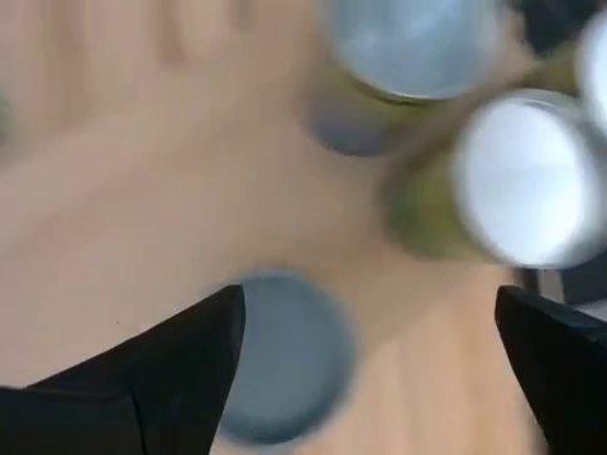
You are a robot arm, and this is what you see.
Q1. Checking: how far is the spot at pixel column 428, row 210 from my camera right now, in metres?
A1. The depth is 0.179 metres.

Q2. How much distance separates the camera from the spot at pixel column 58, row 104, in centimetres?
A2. Its depth is about 37.1 centimetres.

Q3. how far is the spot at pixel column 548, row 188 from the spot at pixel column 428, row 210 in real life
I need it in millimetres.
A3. Roughly 49 millimetres.

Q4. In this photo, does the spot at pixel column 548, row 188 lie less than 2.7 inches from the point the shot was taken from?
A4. no

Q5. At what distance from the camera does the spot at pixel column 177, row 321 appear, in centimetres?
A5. Roughly 8.4 centimetres.

